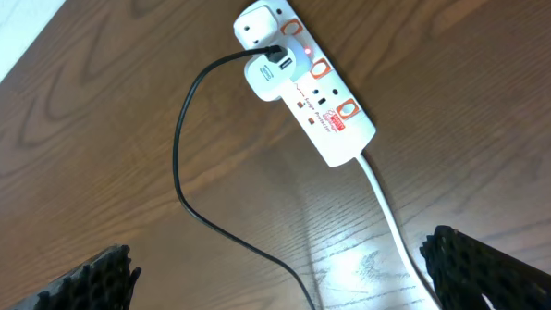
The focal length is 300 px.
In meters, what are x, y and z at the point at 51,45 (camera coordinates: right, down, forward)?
(-0.353, -0.172, 0.457)

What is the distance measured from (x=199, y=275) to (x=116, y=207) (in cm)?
17.4

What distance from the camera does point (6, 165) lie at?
53.5 centimetres

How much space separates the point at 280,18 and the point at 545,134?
29.7cm

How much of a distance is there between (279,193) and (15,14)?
44.8cm

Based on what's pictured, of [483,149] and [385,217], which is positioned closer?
[483,149]

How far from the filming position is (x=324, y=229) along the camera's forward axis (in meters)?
0.387

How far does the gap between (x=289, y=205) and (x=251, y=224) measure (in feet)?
0.204

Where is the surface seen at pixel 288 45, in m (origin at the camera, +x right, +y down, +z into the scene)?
(0.013, -0.110, 0.300)

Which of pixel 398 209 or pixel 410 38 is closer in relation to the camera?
pixel 410 38

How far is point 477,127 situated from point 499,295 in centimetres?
30.9

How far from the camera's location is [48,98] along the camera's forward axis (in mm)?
477

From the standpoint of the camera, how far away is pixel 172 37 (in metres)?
0.398

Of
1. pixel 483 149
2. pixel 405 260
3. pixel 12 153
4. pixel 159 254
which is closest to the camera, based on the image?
pixel 483 149

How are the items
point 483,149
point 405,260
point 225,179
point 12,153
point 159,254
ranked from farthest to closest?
point 12,153
point 159,254
point 225,179
point 405,260
point 483,149

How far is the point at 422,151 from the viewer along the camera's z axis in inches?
13.34

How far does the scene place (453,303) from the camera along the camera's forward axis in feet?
0.274

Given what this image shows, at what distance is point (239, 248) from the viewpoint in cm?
42.6

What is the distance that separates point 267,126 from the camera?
383 millimetres

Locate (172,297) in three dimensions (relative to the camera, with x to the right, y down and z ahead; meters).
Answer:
(-0.166, 0.229, 0.477)

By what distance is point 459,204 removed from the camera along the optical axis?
1.109 ft

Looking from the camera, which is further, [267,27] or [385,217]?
[385,217]

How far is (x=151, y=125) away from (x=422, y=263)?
0.401 meters
